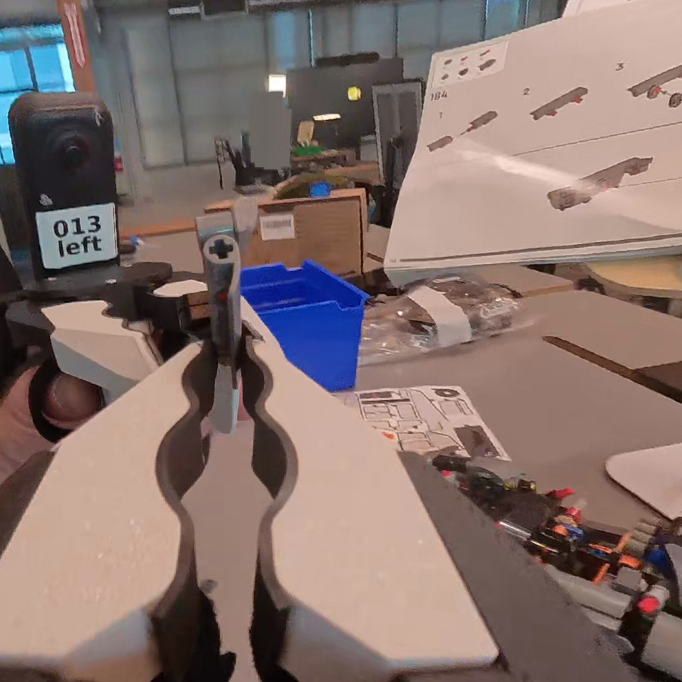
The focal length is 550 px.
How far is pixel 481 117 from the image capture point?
466 millimetres

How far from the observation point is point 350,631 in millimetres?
64

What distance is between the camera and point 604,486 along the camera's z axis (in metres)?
0.44

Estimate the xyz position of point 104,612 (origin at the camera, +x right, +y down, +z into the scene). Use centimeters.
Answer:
(-2.9, 3.3, 6.0)

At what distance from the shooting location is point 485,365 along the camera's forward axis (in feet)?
2.18

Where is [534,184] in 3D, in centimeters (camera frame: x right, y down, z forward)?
(12.0, -9.8, 41.4)

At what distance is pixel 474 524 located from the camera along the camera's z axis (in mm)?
84

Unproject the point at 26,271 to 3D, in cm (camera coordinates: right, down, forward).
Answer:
(-247.3, -52.9, 399.9)

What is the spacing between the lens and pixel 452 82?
1.617ft

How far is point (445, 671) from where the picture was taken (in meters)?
0.06

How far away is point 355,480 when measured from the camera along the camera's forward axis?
8.9 cm

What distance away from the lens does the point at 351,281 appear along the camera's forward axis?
0.81m
